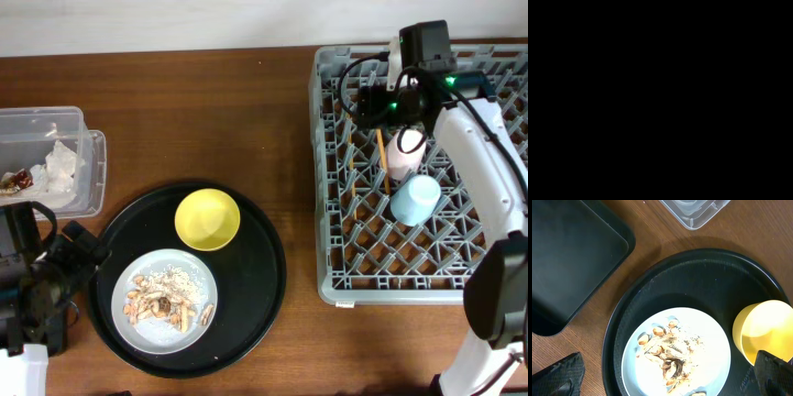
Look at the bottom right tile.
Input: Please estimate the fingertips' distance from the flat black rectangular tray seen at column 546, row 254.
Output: 26.1 centimeters
